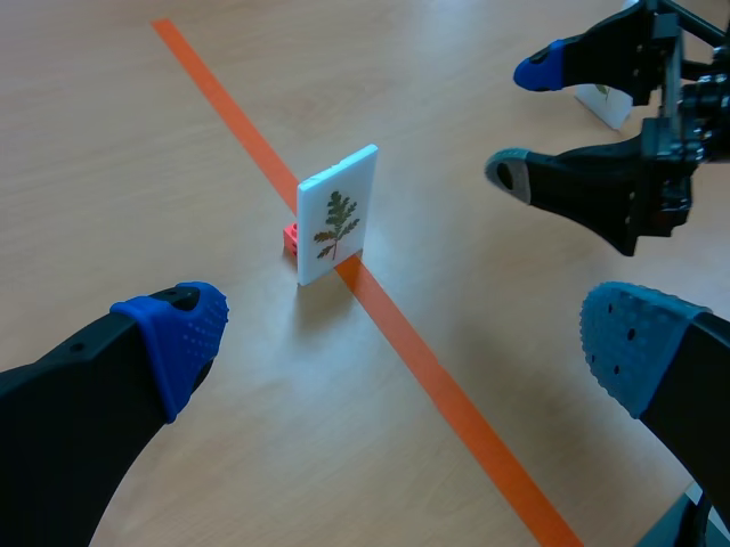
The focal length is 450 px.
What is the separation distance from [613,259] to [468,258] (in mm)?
114

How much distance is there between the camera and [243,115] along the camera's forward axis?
369 millimetres

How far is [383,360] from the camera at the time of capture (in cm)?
27.6

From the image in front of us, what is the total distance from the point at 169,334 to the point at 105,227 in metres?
0.260

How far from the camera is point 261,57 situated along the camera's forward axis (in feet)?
1.344

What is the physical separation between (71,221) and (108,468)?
0.932 ft

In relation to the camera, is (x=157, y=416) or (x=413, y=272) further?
(x=413, y=272)

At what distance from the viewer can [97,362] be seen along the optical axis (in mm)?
73

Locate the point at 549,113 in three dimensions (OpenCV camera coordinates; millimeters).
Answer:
(168, -157, 414)

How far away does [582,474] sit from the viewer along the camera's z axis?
0.254m

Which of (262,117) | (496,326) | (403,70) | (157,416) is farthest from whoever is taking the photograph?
(403,70)

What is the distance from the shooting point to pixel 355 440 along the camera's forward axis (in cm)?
25.1

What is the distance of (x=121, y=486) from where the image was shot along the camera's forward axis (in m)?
0.226

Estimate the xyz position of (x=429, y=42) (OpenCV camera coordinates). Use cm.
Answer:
(6.1, -24.2, 45.0)

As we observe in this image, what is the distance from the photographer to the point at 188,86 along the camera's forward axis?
0.380 meters

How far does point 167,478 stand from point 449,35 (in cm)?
46.3

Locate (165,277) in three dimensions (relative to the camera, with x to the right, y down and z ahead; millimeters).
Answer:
(-131, -3, 288)

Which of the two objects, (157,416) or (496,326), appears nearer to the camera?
(157,416)

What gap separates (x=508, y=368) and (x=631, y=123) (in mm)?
295

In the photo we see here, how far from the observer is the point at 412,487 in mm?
242

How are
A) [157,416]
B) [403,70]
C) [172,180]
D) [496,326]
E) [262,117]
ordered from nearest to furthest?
[157,416], [496,326], [172,180], [262,117], [403,70]

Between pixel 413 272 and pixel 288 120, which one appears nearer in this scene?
pixel 413 272

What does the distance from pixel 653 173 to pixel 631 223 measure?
25mm
